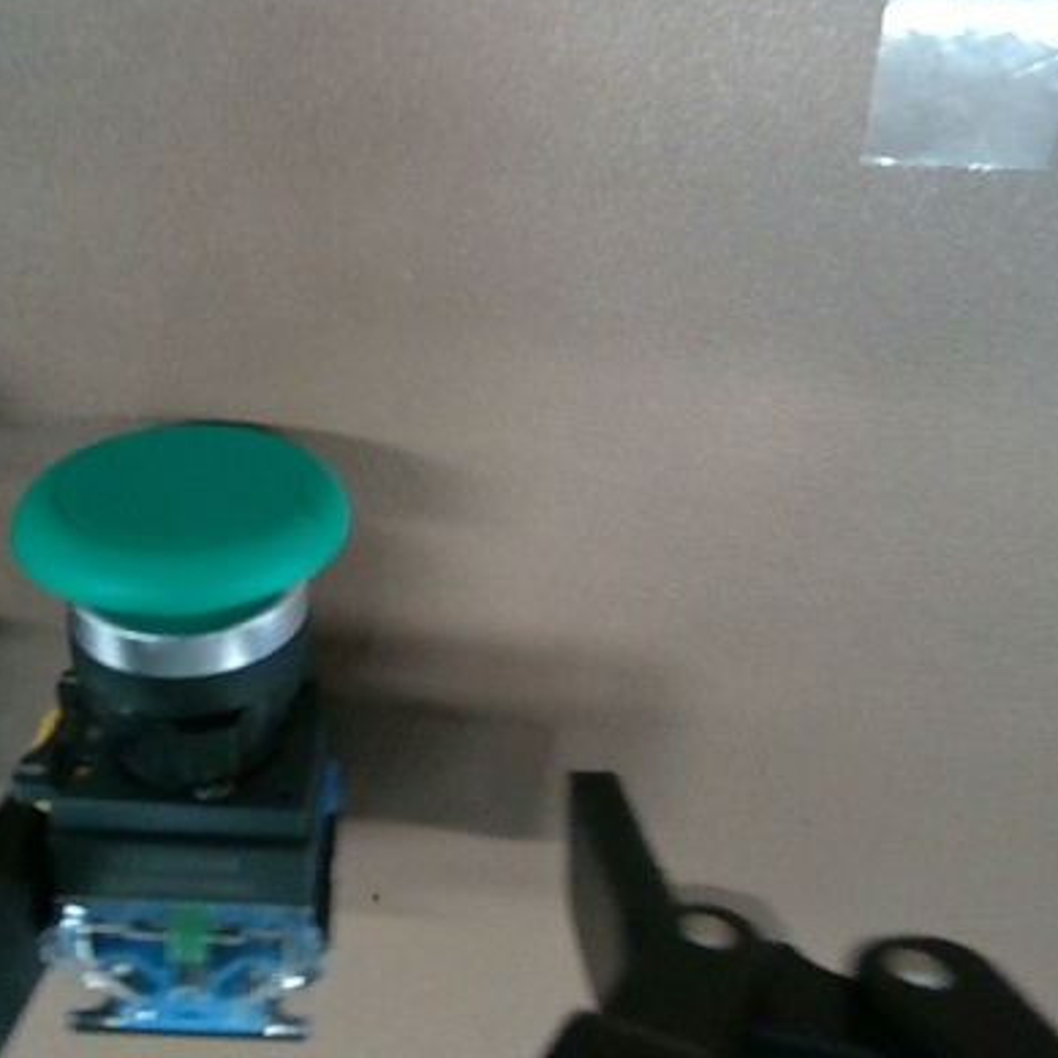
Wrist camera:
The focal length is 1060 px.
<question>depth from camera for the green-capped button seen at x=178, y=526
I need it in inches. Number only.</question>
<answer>4.7</answer>
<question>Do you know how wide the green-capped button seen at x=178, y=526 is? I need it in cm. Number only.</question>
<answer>3.8</answer>
